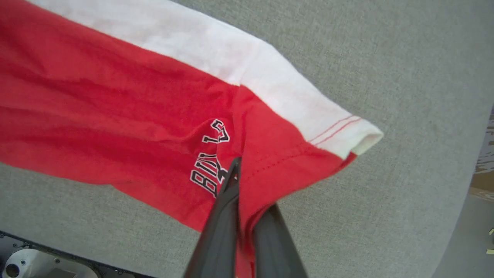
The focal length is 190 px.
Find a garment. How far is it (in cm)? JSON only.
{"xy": [148, 94], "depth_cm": 13.4}
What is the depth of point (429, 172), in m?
0.21
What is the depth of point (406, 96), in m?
0.19
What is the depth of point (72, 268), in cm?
15.1
